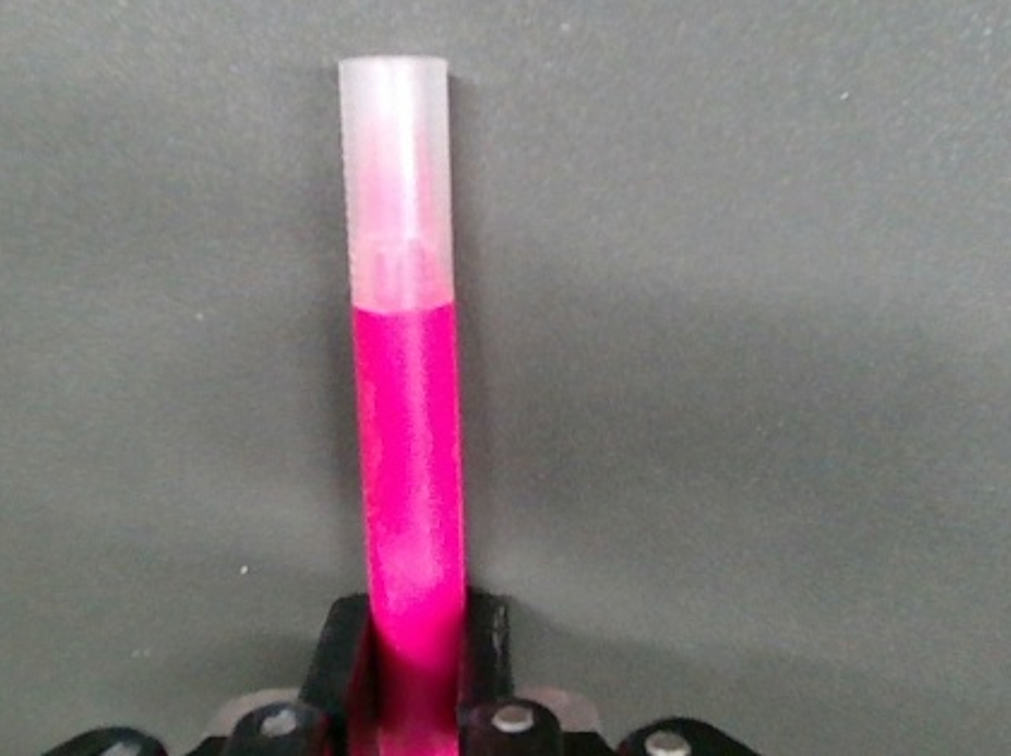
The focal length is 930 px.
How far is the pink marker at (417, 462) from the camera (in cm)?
13.9
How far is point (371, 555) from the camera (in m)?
0.140
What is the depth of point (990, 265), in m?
0.146
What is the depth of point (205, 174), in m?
0.144
